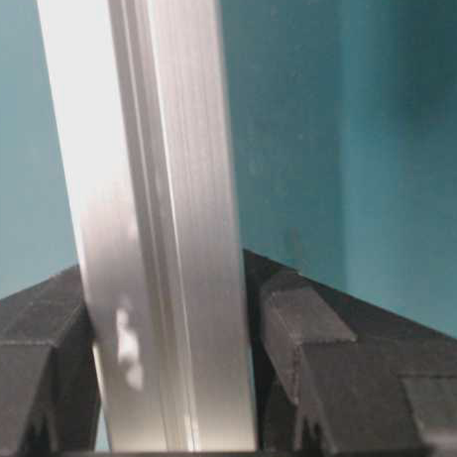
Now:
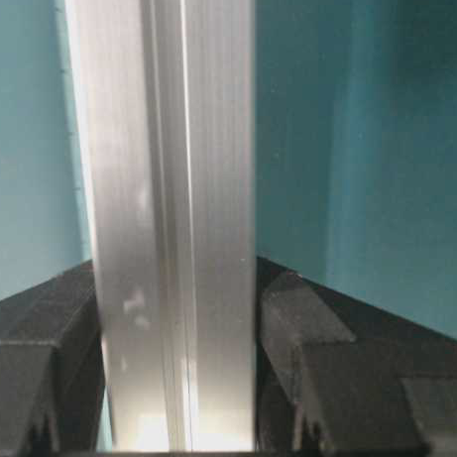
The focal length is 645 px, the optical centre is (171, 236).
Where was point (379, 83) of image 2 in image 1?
[387, 42]
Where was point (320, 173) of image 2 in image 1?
[336, 134]
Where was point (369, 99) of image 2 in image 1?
[379, 58]
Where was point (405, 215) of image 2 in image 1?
[423, 173]
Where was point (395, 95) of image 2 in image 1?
[403, 53]
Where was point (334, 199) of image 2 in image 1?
[351, 159]
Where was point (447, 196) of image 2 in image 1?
out of view
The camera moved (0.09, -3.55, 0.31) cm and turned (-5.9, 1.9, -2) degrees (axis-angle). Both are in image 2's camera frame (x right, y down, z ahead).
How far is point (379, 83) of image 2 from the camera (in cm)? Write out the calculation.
In image 1: (387, 42)
Lens distortion: small
Without the rotation = (387, 42) rotated by (5.9, -1.9, 2) degrees = (379, -23)
Shift in y = -23 - 83 = -106 px
Pixels from centre = -23 - 236 = -259 px
Depth = (focal length * move down - pixels from centre * move ahead) / shift = (645 * (-3.55) - (-259) * 0.31) / (-106) = (-2289.75 - (-80.29)) / (-106) = -2209.46 / (-106) = 20.8 cm
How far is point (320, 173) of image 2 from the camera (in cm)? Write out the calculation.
In image 1: (336, 134)
Lens distortion: small
Without the rotation = (336, 134) rotated by (5.9, -1.9, 2) degrees = (321, 71)
Shift in y = 71 - 173 = -102 px
Pixels from centre = 71 - 236 = -165 px
Depth = (focal length * move down - pixels from centre * move ahead) / shift = (645 * (-3.55) - (-165) * 0.31) / (-102) = (-2289.75 - (-51.15)) / (-102) = -2238.6 / (-102) = 21.9 cm
